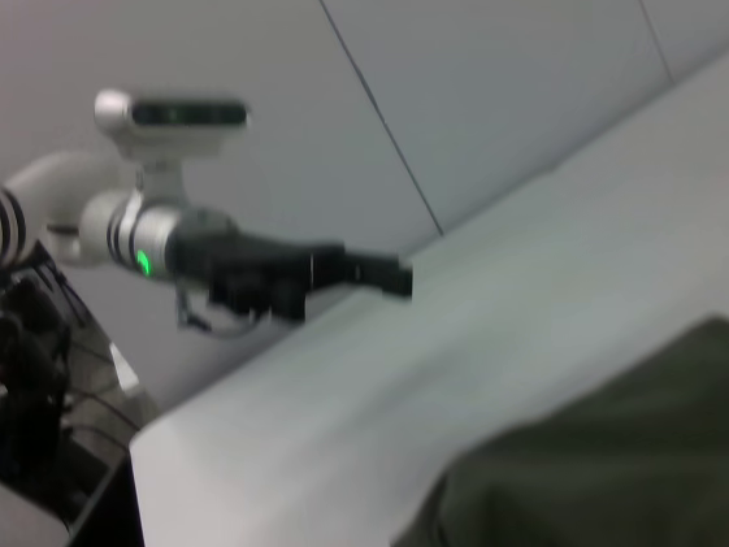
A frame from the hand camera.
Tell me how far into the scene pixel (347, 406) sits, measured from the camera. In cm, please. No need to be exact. 66 cm
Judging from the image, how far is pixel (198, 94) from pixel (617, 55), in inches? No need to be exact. 21 in
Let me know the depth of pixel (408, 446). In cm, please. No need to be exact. 55 cm
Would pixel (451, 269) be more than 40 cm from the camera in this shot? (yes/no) yes
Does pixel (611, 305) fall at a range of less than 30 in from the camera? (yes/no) yes
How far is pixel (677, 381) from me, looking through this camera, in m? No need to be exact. 0.45 m
